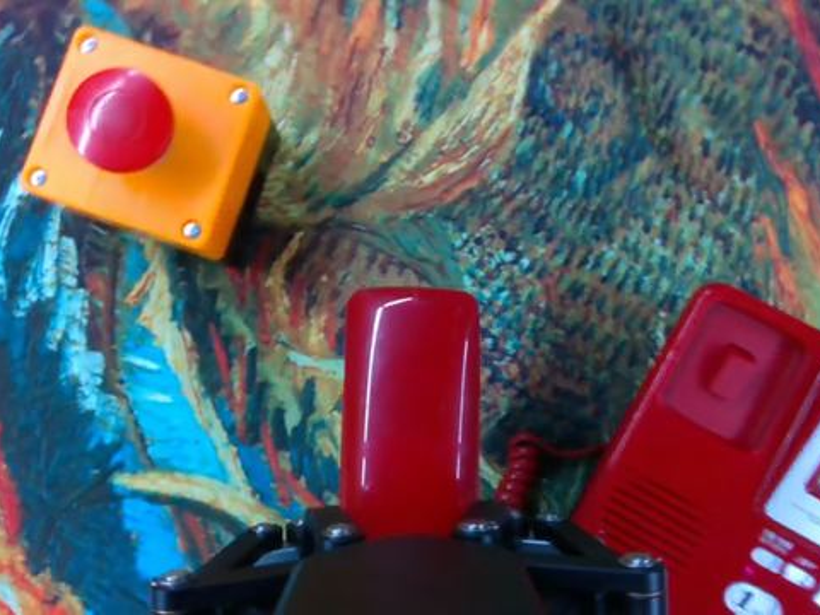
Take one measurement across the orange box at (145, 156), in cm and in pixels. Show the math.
Physical span ≈ 7.2 cm
Edge pixels: (121, 226), (181, 58)
Apparent span = √((181 - 121)² + (226 - 58)²) = 178 px
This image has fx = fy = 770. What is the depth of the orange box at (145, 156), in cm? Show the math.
Distance from the camera = focal length · physical span / apparent span = 770 · 7.2 / 178 = 31.1 cm
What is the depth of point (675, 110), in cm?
38.2
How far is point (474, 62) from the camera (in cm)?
38.2
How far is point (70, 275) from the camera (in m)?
0.371
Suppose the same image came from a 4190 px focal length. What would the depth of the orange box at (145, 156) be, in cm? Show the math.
Distance from the camera = focal length · physical span / apparent span = 4190 · 7.2 / 178 = 169.5 cm
